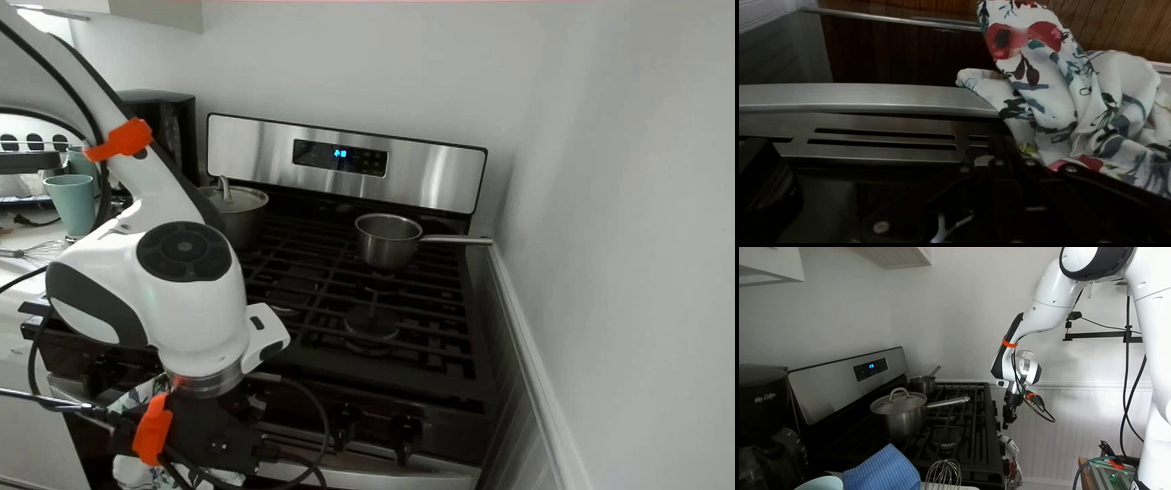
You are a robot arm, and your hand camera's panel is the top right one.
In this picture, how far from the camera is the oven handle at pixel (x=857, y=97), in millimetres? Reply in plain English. Looking through the camera, the oven handle at pixel (x=857, y=97) is about 215 mm away.
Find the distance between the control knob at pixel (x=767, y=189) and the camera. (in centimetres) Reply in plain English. The distance between the lens and the control knob at pixel (x=767, y=189) is 16.4 cm.
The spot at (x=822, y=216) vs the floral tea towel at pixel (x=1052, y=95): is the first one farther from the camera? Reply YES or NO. NO
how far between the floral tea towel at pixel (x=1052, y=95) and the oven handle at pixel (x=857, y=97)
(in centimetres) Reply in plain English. As the crow flies, the floral tea towel at pixel (x=1052, y=95) to the oven handle at pixel (x=857, y=97) is 17.6 cm.
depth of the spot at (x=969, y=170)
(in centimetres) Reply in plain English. The camera is separated from the spot at (x=969, y=170) by 11.8 cm.
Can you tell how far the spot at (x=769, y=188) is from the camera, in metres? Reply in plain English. The spot at (x=769, y=188) appears at a camera distance of 0.165 m.
